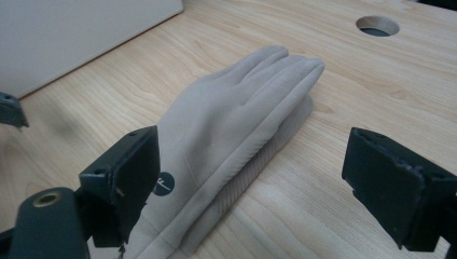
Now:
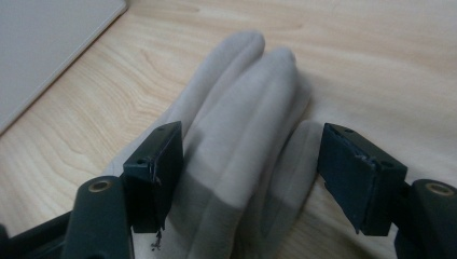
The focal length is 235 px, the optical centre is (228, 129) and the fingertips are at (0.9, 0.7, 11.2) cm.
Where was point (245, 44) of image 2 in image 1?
[274, 52]
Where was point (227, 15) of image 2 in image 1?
[259, 35]
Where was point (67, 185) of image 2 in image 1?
[139, 108]
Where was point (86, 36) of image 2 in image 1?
[152, 20]
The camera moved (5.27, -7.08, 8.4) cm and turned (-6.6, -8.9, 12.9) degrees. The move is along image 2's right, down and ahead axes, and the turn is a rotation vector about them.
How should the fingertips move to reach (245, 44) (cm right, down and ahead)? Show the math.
Match in image 1: (274, 52)
Lens distortion: small
Corrected for the turn = (274, 52) rotated by (6.6, 8.9, -12.9) degrees = (293, 4)
Parallax in x = 293 - 245 = 48 px
Pixels from centre = 293 - 228 = 65 px
Depth = (focal length × move right - pixels from centre × move ahead) / parallax = (235 × 5.27 - 65 × 8.4) / 48 = (1238.45 - 546) / 48 = 692.45 / 48 = 14.4 cm
Right of the camera = (x - centre x) × depth / focal length = (245 - 228) × 14.4 / 235 = 1.0 cm
Down from the camera = (y - centre y) × depth / focal length = (44 - 129) × 14.4 / 235 = -5.2 cm
Offset = (right, down, depth) - fingertips = (1.0, -5.2, 14.4) - (0.9, 0.7, 11.2) = (0.1, -5.9, 3.2) cm
Between the fingers? no
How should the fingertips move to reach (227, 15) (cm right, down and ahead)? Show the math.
Match in image 1: (259, 35)
Lens distortion: small
Corrected for the turn = (259, 35) rotated by (6.6, 8.9, -12.9) degrees = (273, -10)
Parallax in x = 273 - 227 = 46 px
Pixels from centre = 273 - 228 = 45 px
Depth = (focal length × move right - pixels from centre × move ahead) / parallax = (235 × 5.27 - 45 × 8.4) / 46 = (1238.45 - 378) / 46 = 860.45 / 46 = 18.7 cm
Right of the camera = (x - centre x) × depth / focal length = (227 - 228) × 18.7 / 235 = -0.1 cm
Down from the camera = (y - centre y) × depth / focal length = (15 - 129) × 18.7 / 235 = -9.1 cm
Offset = (right, down, depth) - fingertips = (-0.1, -9.1, 18.7) - (0.9, 0.7, 11.2) = (-1.0, -9.8, 7.5) cm
Between the fingers? no
